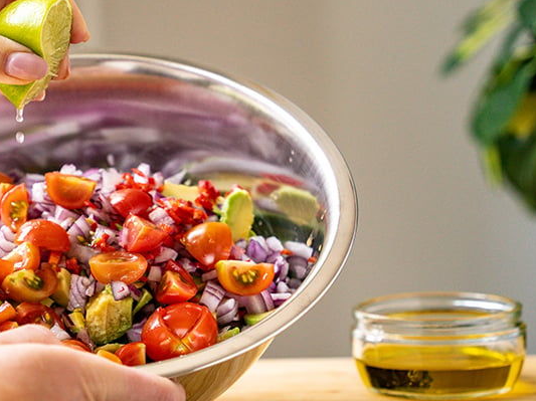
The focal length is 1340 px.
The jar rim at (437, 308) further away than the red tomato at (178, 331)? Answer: yes
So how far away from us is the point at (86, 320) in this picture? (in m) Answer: 0.610 m
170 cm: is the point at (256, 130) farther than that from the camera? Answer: no
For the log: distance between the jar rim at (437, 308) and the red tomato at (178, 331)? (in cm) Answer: 18.3 cm
